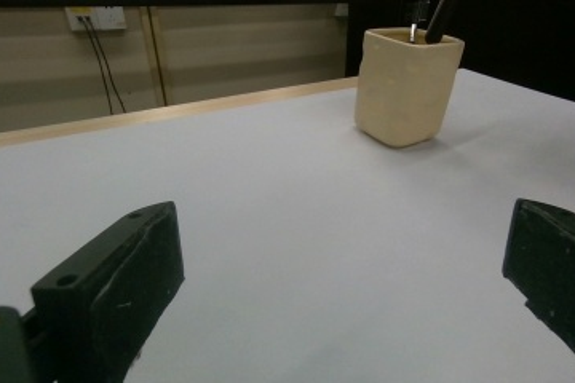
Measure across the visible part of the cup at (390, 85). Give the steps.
Real span ≈ 9.8 cm
Edges: (358, 81), (449, 94)
Span in the image = √((449 - 358)² + (94 - 81)²) = 92 px
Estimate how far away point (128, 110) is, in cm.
137.8
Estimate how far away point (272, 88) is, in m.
1.76
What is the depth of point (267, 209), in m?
0.28
